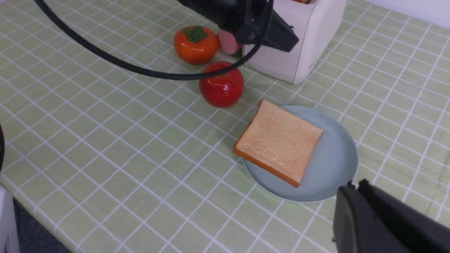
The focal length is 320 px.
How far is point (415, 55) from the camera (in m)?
0.685
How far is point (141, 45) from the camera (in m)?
0.731
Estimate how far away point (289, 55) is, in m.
0.561
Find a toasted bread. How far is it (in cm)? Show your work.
Location: (278, 140)
Edge pixels: (249, 125), (309, 159)
Apparent size = √((309 − 249)² + (159 − 125)²) = 69 px
True size ≈ 10.8 cm
Distance from the camera = focal length × true size ÷ apparent size = 320 × 10.8 ÷ 69 = 50.1 cm
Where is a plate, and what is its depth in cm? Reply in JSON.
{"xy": [330, 171], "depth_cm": 51.2}
